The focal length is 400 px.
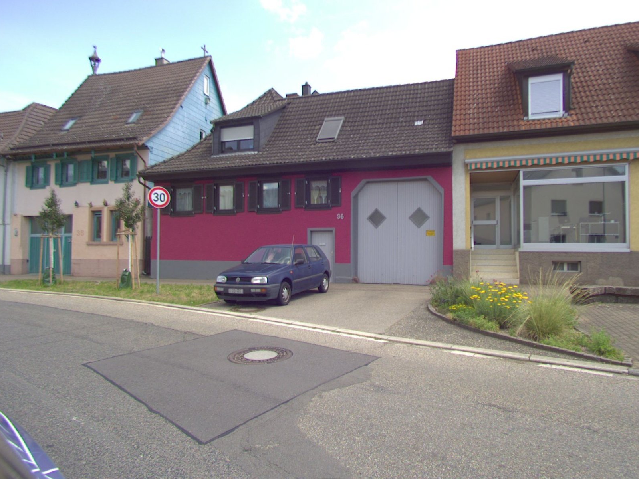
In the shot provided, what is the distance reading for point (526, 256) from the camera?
40.4 feet

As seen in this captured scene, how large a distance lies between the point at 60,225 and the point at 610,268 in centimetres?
1882

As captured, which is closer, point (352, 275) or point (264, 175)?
point (352, 275)

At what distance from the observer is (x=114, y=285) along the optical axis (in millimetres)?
15568

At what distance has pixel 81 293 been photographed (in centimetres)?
1279

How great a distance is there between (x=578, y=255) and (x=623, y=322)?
18.9 feet

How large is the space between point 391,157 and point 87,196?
1496 cm

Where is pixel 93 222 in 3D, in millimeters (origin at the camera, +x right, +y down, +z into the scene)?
(-10718, -768, 19328)

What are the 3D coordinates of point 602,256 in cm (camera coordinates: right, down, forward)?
(845, 48, 1156)

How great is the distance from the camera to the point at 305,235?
15.2 m

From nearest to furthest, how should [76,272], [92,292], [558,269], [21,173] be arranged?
[558,269]
[92,292]
[76,272]
[21,173]

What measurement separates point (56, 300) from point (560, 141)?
15.6 meters

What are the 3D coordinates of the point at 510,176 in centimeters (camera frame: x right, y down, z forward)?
(657, -211, 1344)

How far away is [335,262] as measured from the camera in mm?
14682

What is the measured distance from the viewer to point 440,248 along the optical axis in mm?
13626

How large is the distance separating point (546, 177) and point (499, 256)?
144 inches

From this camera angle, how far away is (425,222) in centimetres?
1380

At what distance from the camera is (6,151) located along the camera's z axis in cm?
2182

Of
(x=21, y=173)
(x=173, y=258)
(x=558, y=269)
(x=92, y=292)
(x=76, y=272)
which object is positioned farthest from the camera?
(x=21, y=173)

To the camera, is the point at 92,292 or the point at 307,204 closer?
the point at 92,292

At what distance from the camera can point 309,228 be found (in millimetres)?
15181

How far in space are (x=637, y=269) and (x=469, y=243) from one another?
4676 mm

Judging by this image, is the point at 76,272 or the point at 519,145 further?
the point at 76,272
